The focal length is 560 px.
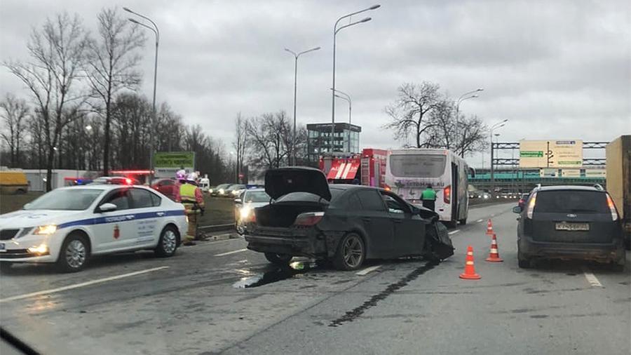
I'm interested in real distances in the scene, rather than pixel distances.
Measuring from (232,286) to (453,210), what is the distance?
12.2 m

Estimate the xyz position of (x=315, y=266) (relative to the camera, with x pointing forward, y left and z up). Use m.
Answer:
(10.33, -0.01, -1.66)

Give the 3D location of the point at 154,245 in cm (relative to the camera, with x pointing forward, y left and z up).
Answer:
(1125, 326, -137)

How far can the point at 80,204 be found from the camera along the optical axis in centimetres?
991

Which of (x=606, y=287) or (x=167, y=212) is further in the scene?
(x=167, y=212)

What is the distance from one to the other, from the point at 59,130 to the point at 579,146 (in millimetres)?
49840

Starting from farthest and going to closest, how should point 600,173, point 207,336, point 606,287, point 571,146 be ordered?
point 600,173, point 571,146, point 606,287, point 207,336

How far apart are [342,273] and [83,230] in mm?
4500

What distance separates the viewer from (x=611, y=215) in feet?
31.0

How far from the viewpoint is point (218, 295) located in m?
7.60

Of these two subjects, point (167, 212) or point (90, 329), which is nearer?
point (90, 329)

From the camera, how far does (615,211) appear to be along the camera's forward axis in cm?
955

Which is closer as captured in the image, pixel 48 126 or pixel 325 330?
pixel 325 330

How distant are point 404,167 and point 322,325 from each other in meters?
13.1

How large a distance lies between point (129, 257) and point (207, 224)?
8000 millimetres

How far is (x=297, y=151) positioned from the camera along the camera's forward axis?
7938 cm

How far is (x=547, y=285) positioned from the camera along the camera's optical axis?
852 cm

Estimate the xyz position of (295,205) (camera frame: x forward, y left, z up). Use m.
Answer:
(9.68, 0.35, -0.50)

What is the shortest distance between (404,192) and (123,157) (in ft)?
194

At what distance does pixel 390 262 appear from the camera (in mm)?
11070

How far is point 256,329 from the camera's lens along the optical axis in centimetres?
582

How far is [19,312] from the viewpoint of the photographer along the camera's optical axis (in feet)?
21.1

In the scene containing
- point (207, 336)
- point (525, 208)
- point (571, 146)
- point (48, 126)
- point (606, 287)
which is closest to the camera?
point (207, 336)
